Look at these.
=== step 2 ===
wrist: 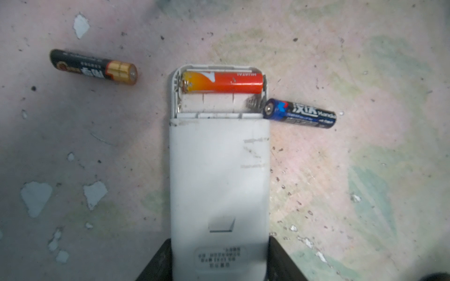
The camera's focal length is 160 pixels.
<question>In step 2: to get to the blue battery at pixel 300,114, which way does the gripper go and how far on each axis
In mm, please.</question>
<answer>48 right / 66 up / 28 forward</answer>
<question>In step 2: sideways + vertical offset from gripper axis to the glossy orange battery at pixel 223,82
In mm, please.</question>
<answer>4 right / 81 up</answer>
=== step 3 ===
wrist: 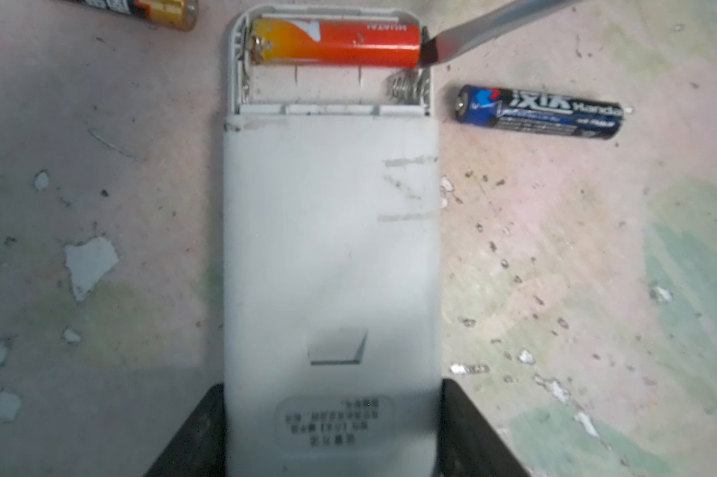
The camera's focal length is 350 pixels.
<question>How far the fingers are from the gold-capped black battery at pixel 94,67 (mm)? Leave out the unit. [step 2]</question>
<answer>117</answer>
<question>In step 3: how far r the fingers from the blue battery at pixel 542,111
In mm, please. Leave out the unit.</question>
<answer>91</answer>
